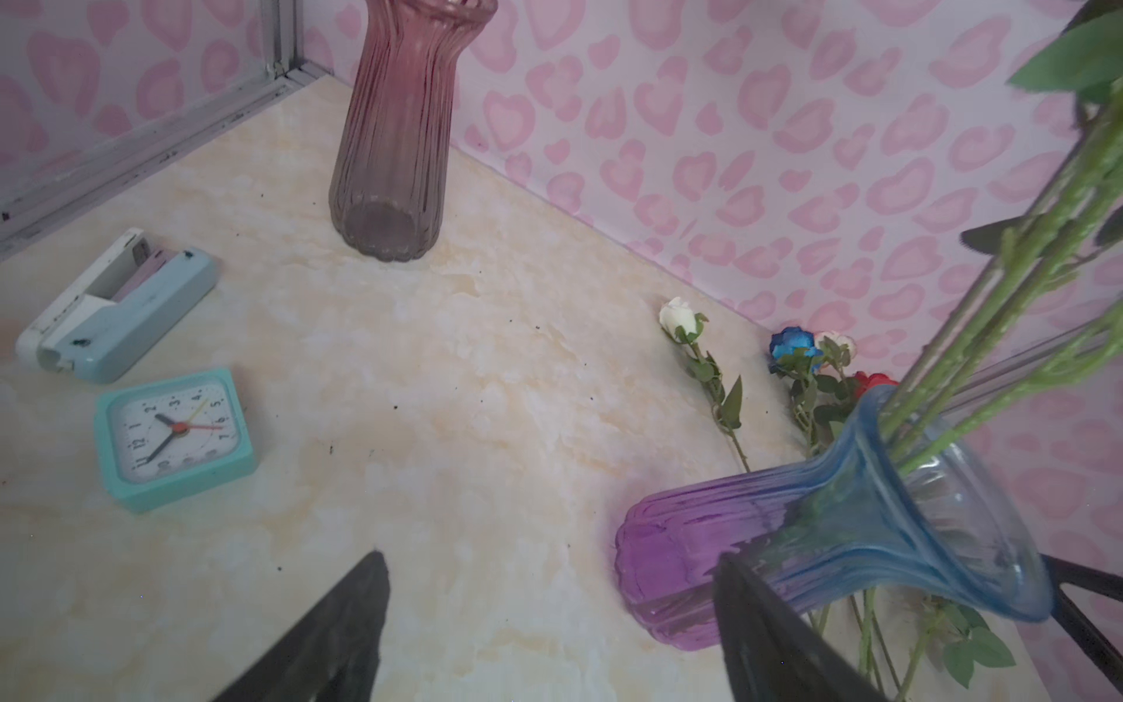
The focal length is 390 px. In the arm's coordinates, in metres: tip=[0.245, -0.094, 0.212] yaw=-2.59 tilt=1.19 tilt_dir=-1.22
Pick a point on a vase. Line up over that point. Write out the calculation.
Vase: at (789, 547)
Spot straight below the gripper: (389, 647)
Error right in the picture ≈ 0.180 m
Error up in the picture ≈ 0.036 m
Picture right, in the arm's axes = (cos(yaw), sin(yaw)) = (cos(-2.59), sin(-2.59)) = (-0.852, -0.524)
Picture up, in the arm's axes = (-sin(yaw), cos(yaw)) = (0.524, -0.852)
Move = error right × picture right + error up × picture up = 0.180 × (-0.852, -0.524) + 0.036 × (0.524, -0.852) = (-0.134, -0.125) m
Target = tip + move = (0.245, -0.094) + (-0.134, -0.125) = (0.111, -0.219) m
Distance to move = √((-0.134)² + (-0.125)²) = 0.183 m
Lined up to begin with (within 0.02 m)? 0.183 ≥ 0.02, so no
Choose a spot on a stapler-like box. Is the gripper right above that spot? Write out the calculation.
Stapler-like box: at (114, 310)
Spot straight below the gripper: (389, 647)
Error right in the picture ≈ -0.203 m
Error up in the picture ≈ 0.152 m
Picture right, in the arm's axes = (cos(yaw), sin(yaw)) = (cos(-2.59), sin(-2.59)) = (-0.852, -0.524)
Picture up, in the arm's axes = (-sin(yaw), cos(yaw)) = (0.524, -0.852)
Move = error right × picture right + error up × picture up = -0.203 × (-0.852, -0.524) + 0.152 × (0.524, -0.852) = (0.253, -0.023) m
Target = tip + move = (0.245, -0.094) + (0.253, -0.023) = (0.498, -0.117) m
Distance to move = √(0.253² + (-0.023)²) = 0.254 m
Lined up (within 0.02 m)? 0.254 ≥ 0.02, so no
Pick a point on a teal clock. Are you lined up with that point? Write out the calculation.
Teal clock: at (172, 439)
Spot straight below the gripper: (389, 647)
Error right in the picture ≈ -0.142 m
Error up in the picture ≈ 0.085 m
Picture right, in the arm's axes = (cos(yaw), sin(yaw)) = (cos(-2.59), sin(-2.59)) = (-0.852, -0.524)
Picture up, in the arm's axes = (-sin(yaw), cos(yaw)) = (0.524, -0.852)
Move = error right × picture right + error up × picture up = -0.142 × (-0.852, -0.524) + 0.085 × (0.524, -0.852) = (0.166, 0.002) m
Target = tip + move = (0.245, -0.094) + (0.166, 0.002) = (0.411, -0.092) m
Distance to move = √(0.166² + 0.002²) = 0.166 m
Lined up (within 0.02 m)? 0.166 ≥ 0.02, so no
